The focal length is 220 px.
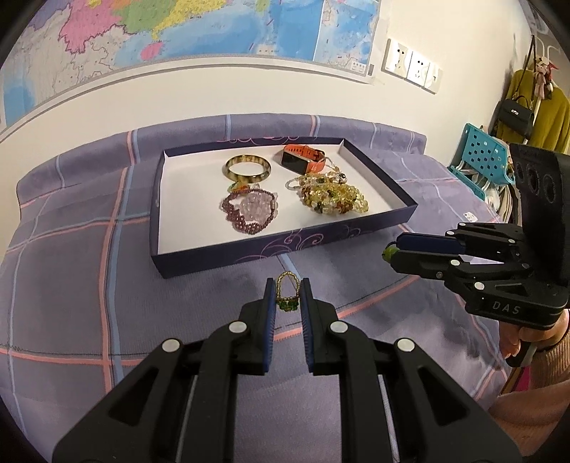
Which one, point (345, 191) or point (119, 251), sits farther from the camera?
point (345, 191)

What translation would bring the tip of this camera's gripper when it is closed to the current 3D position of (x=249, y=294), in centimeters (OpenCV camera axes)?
(-2.9, 1.6, 3.7)

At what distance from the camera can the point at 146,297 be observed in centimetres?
14.5

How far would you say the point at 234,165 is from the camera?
291 mm

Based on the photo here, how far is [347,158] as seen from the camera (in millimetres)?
357

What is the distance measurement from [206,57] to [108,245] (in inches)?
11.91

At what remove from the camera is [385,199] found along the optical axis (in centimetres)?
29.2

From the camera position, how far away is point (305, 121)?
38.2cm

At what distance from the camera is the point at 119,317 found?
0.414 feet

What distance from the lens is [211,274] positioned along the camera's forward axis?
17.4 cm

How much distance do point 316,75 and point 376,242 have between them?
327 mm

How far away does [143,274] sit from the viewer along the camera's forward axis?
0.522 feet

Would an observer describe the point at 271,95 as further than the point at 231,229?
Yes

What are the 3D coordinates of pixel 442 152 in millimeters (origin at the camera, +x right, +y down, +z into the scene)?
(621, -310, 663)

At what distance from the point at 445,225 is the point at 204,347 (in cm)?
35.3

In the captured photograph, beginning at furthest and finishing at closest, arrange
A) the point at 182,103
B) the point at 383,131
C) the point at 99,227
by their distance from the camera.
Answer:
the point at 383,131, the point at 182,103, the point at 99,227

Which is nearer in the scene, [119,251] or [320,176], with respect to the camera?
[119,251]

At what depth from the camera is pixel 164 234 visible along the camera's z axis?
191 millimetres

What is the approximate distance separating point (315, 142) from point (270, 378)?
0.333 m

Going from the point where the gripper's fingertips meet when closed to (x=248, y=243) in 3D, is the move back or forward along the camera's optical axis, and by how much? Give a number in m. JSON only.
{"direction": "forward", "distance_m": 0.039}

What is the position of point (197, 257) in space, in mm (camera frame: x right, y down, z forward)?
(-69, 21, 158)

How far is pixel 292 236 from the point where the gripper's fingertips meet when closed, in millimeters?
62

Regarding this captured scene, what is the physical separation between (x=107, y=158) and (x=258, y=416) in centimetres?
40.0

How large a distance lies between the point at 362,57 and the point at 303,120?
20.0cm

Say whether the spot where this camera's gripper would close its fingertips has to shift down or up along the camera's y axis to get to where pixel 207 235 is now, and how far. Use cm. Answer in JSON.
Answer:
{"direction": "up", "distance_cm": 3.0}

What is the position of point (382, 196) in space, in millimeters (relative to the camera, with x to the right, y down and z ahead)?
(141, -50, 297)

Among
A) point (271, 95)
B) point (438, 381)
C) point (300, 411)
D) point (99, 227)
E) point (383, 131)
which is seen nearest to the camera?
point (438, 381)
